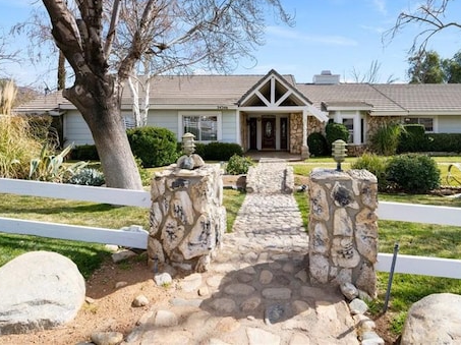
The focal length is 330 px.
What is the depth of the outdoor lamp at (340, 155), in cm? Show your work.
Edge pixels: (339, 139), (339, 171)
Real span: about 39.0 cm
Apparent span = 171 - 139 = 32 px
Depth = focal length * real span / apparent span = 330 * 39.0 / 32 = 402.2 cm
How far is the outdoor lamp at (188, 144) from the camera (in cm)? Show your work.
Edge pixels: (188, 132), (188, 155)
Real span: about 30.5 cm
Apparent span = 155 - 132 = 23 px
Depth = focal length * real span / apparent span = 330 * 30.5 / 23 = 437.6 cm
